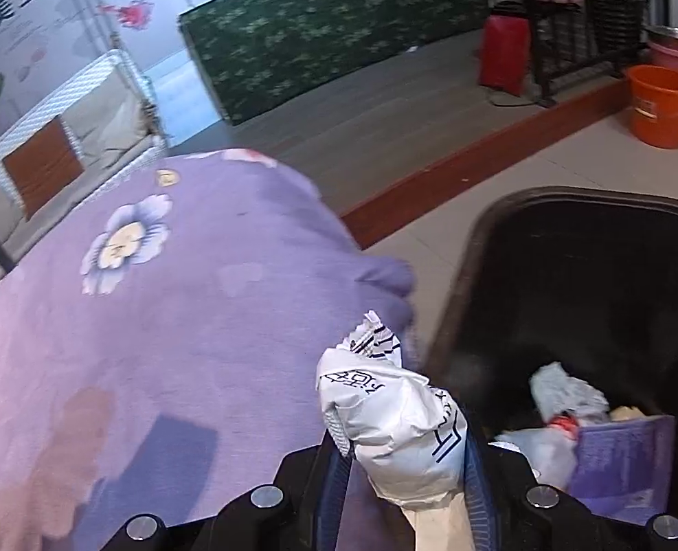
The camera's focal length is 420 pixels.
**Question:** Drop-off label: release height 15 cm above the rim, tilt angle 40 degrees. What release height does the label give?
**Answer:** The label gives a release height of 15 cm above the rim.

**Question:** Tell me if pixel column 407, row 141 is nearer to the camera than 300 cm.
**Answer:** yes

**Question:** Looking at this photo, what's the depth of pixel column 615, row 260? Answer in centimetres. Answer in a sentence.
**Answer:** The range from the camera to pixel column 615, row 260 is 30.4 cm.

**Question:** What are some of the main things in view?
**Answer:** Crumpled wrapper, black bin, flowered purple cloth, orange bucket

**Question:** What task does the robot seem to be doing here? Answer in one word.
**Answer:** Cleaning

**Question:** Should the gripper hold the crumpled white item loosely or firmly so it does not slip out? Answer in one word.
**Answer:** Firmly

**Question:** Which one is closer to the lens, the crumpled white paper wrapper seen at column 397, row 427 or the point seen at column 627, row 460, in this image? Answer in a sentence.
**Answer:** In the comparison between the crumpled white paper wrapper seen at column 397, row 427 and the point seen at column 627, row 460, the closer to the camera is the crumpled white paper wrapper.

